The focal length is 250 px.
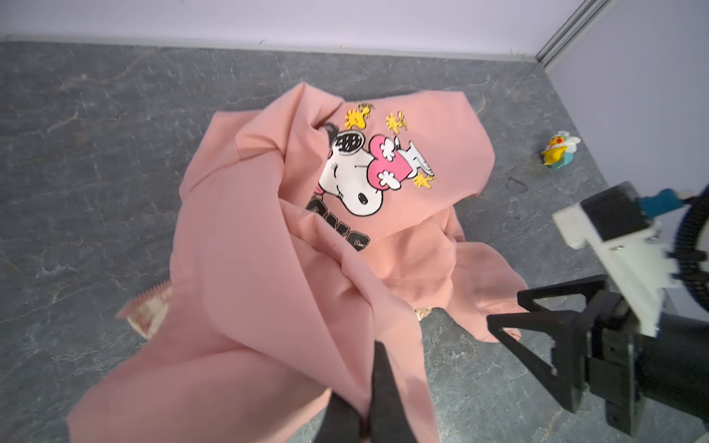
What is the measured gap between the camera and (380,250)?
0.30 meters

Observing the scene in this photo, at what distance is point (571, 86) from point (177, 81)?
810mm

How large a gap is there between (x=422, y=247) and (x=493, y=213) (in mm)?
198

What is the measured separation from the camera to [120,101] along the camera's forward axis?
1.146 ft

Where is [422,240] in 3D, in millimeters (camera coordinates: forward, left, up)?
(303, -78, -26)

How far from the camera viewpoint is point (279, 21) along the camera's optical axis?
439 mm

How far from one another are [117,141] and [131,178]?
57 millimetres

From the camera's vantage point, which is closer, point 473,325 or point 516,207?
point 473,325

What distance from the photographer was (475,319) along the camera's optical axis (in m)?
0.32

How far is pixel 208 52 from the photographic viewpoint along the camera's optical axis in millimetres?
408

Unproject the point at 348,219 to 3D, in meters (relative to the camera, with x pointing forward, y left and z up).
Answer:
(0.276, 0.012, -0.002)

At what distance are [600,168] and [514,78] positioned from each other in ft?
0.87

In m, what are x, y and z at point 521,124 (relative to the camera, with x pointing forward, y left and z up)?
(0.518, -0.338, 0.181)

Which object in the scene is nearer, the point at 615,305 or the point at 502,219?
the point at 615,305

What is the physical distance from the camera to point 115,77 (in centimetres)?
35.9

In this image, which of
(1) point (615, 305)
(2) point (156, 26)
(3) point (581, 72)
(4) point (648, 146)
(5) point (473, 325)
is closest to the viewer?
(1) point (615, 305)

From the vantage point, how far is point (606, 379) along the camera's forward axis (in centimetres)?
16.4

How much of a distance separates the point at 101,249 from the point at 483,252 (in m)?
0.47

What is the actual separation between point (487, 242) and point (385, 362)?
0.38 meters

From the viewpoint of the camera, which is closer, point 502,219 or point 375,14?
point 502,219

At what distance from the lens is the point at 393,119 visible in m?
0.34

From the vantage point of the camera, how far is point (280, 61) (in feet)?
1.42

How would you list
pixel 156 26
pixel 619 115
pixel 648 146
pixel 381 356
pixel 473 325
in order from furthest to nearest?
1. pixel 619 115
2. pixel 648 146
3. pixel 156 26
4. pixel 473 325
5. pixel 381 356
